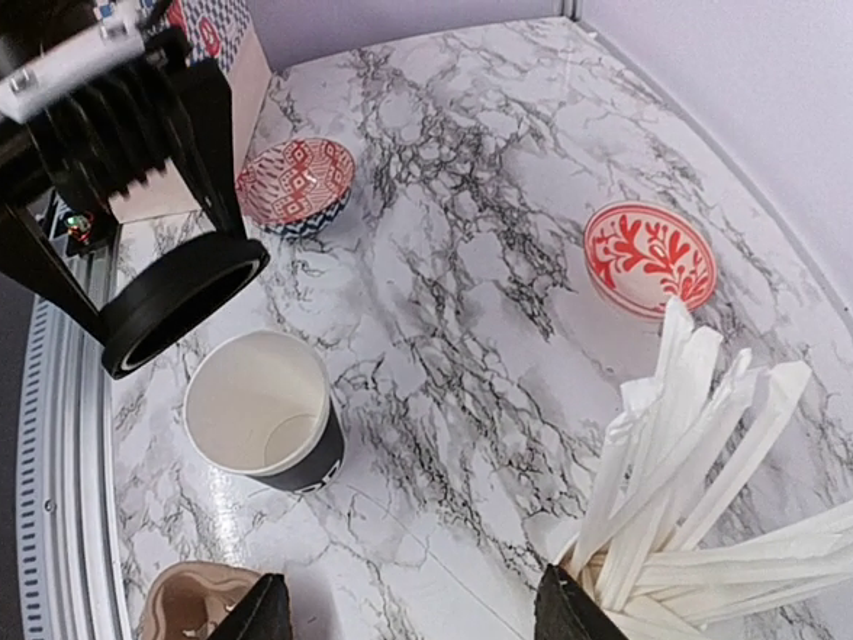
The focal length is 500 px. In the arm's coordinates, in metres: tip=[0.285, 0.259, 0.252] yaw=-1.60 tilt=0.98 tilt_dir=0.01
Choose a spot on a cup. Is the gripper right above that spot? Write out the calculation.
Cup: at (260, 412)
Going straight down, the gripper lands at: (436, 606)
Gap right in the picture ≈ -0.117 m
Gap up in the picture ≈ 0.127 m
Picture right, in the arm's axes = (cos(yaw), sin(yaw)) = (cos(-1.60), sin(-1.60)) = (-0.029, -1.000)
Picture up, in the arm's axes = (-sin(yaw), cos(yaw)) = (1.000, -0.029)
Move = gap right * picture right + gap up * picture up = -0.117 * (-0.029, -1.000) + 0.127 * (1.000, -0.029) = (0.130, 0.113) m
New position = tip + move = (0.285, 0.259) + (0.130, 0.113) = (0.415, 0.372) m
Distance to move = sqrt(0.130^2 + 0.113^2) = 0.172 m
Lined up (within 0.02 m)? 0.172 >= 0.02, so no
